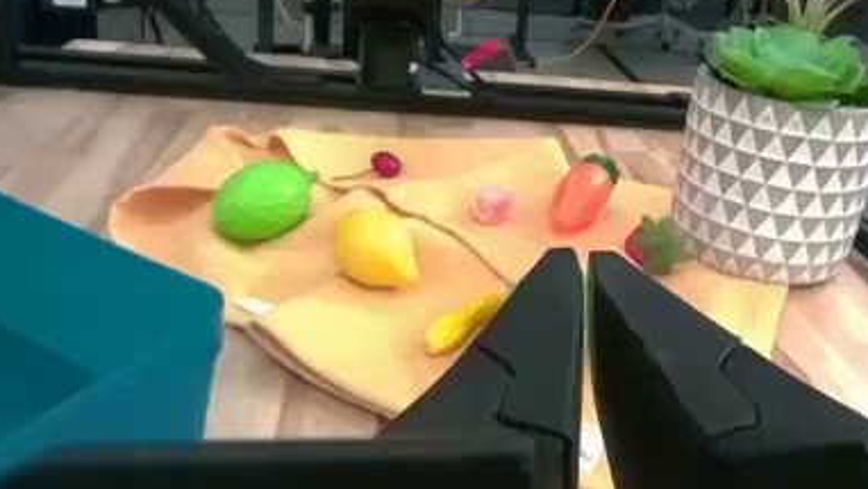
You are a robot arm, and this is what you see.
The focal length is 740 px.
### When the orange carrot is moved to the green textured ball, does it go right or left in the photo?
Left

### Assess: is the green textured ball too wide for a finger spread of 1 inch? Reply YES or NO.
YES

